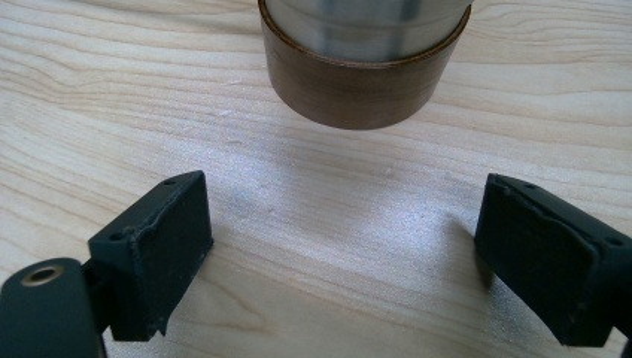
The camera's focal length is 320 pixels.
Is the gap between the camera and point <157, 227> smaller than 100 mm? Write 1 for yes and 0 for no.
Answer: 1
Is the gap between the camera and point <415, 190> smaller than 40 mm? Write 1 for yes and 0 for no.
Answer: 0
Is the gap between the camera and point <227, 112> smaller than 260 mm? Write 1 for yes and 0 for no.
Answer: 1
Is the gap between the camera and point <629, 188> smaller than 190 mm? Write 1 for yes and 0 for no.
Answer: 1
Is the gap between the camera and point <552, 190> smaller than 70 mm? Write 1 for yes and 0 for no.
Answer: 0
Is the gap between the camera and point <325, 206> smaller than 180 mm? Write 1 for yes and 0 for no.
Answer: 1
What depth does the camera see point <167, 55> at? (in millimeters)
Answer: 135
